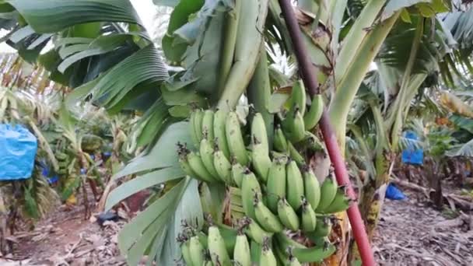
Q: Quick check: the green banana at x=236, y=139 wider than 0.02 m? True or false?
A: true
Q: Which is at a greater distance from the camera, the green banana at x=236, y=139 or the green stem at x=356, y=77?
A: green stem
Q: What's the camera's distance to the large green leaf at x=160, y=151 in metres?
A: 1.69
